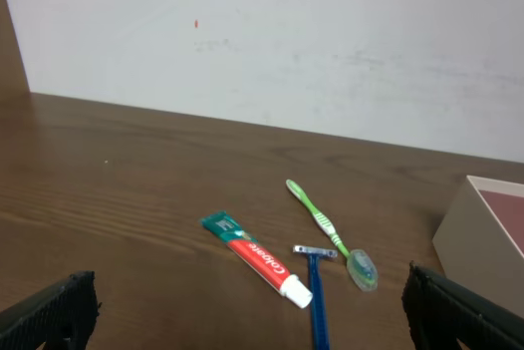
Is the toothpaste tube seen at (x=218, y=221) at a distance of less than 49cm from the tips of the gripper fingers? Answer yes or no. Yes
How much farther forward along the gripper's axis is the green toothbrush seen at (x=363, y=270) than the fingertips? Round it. 6in
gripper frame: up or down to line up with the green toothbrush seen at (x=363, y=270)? Down
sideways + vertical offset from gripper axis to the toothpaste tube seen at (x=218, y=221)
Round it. Left by 1in, down by 5in
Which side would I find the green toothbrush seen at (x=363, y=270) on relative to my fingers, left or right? Right
